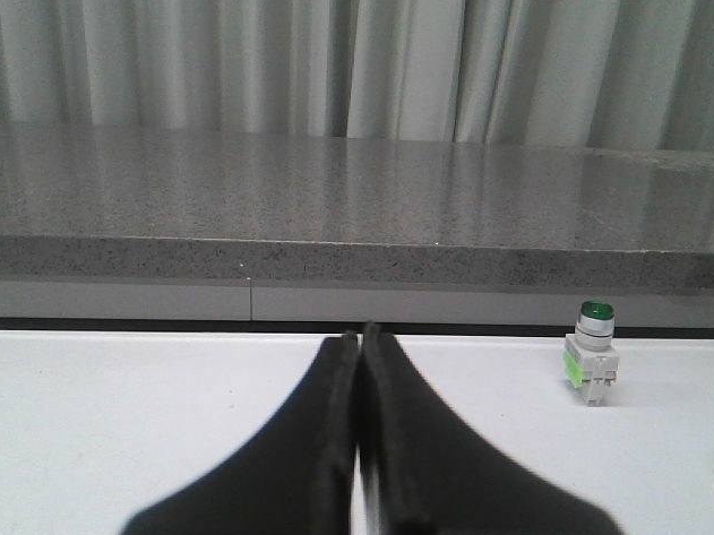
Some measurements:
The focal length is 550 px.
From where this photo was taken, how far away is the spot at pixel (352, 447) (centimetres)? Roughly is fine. 9 centimetres
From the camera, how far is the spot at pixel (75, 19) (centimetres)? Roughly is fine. 101 centimetres
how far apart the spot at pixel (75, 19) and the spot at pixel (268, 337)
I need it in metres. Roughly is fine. 0.82 metres
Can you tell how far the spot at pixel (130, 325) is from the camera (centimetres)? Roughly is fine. 54 centimetres
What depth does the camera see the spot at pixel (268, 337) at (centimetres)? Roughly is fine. 54 centimetres
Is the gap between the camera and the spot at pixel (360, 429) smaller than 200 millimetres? Yes
